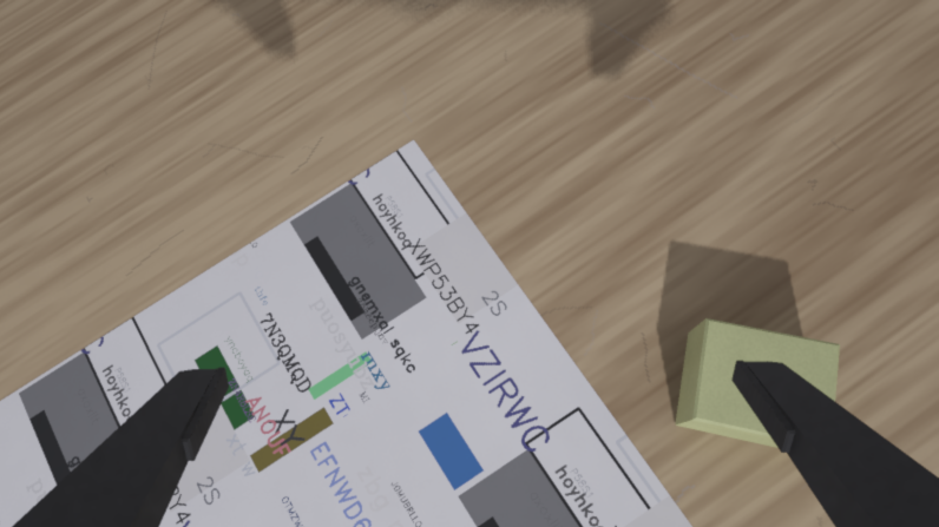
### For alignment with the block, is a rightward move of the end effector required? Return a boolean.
True

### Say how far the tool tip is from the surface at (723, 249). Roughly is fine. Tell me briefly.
13 cm from the fingertips.

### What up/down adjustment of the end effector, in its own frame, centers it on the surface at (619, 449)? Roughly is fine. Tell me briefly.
Shift 7 cm down to line up.

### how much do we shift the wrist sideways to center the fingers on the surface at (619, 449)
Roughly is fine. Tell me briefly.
About 5 cm to the right.

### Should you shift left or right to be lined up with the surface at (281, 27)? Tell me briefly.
Left, as far as I can tell.

